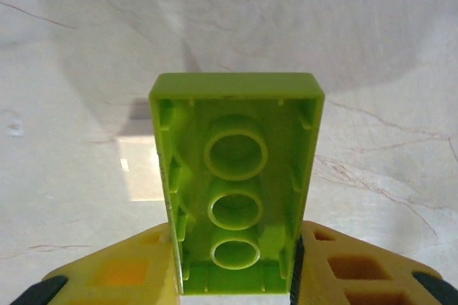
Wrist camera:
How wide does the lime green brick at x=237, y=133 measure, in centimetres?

3.3 centimetres, roughly.

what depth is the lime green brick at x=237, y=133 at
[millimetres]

The depth is 69 millimetres.

